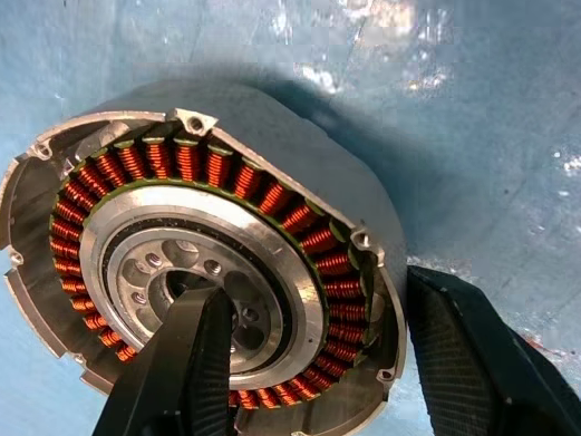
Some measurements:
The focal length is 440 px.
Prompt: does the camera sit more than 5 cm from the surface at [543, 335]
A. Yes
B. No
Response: A

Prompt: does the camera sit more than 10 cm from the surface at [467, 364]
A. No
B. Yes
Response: A

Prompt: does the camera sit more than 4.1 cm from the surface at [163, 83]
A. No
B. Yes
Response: B

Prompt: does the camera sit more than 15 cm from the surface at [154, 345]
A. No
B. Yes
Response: A

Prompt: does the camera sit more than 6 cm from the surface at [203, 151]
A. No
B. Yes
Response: B

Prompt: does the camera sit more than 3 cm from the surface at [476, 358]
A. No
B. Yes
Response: B

